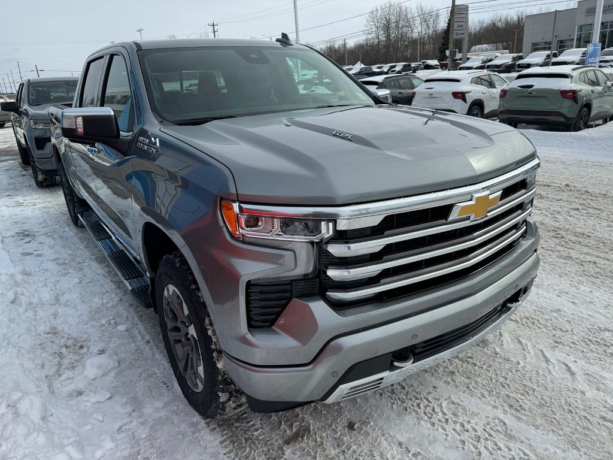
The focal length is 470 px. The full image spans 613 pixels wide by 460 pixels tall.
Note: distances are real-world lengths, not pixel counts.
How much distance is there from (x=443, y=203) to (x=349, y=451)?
1.28 m

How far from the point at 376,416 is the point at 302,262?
1.16 metres

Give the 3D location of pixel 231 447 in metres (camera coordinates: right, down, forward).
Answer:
(-0.37, 1.07, 2.32)

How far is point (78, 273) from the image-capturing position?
4.46 metres

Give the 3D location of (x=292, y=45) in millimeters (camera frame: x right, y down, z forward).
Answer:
(-120, -1575, 4004)

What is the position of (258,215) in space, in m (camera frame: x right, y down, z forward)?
(-0.18, -0.05, 1.81)

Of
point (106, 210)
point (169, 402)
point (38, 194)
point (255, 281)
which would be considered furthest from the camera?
point (38, 194)

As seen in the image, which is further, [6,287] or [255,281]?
[6,287]

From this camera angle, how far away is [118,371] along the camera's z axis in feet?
9.63

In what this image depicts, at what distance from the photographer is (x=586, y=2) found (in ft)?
174

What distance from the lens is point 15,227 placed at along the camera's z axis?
598 cm

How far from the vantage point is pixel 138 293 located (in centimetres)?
319

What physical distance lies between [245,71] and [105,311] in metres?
2.15

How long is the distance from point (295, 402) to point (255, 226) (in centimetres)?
77

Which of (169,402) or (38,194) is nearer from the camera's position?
(169,402)

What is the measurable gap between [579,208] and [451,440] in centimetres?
432

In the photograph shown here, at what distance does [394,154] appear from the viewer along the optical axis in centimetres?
206

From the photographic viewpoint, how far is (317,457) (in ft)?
7.38

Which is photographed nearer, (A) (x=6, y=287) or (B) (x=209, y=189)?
(B) (x=209, y=189)

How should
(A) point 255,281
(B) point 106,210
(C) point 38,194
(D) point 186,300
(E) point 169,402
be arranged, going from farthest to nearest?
(C) point 38,194, (B) point 106,210, (E) point 169,402, (D) point 186,300, (A) point 255,281

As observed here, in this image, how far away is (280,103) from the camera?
324cm

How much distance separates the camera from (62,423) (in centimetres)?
247

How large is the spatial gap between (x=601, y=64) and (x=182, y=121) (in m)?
34.9
